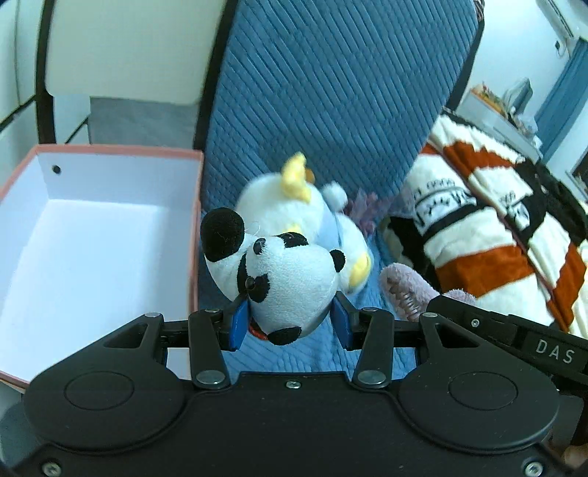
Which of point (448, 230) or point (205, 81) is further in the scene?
point (448, 230)

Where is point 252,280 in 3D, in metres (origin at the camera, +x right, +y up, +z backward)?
(-0.019, -0.016, -0.125)

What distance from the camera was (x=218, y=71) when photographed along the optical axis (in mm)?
320

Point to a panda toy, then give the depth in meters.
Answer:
(283, 279), 0.122 meters

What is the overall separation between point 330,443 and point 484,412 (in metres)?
0.04

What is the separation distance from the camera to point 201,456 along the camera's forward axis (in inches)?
1.50

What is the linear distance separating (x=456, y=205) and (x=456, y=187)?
56mm

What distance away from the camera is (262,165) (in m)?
0.41

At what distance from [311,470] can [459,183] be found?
62.4 centimetres

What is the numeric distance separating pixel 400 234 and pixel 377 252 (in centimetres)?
6.9

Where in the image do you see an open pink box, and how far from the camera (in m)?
(92,257), 0.336 m

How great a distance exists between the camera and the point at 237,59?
0.30 metres

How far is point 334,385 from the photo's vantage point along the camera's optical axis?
0.06 meters

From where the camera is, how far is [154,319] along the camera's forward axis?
90 millimetres

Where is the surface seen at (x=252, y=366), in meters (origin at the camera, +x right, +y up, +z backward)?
(-0.052, -0.150, -0.312)

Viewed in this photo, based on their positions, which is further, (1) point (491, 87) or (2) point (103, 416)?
(1) point (491, 87)

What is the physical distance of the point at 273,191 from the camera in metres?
0.29

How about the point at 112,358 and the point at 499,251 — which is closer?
the point at 112,358

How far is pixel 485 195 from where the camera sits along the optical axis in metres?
0.50
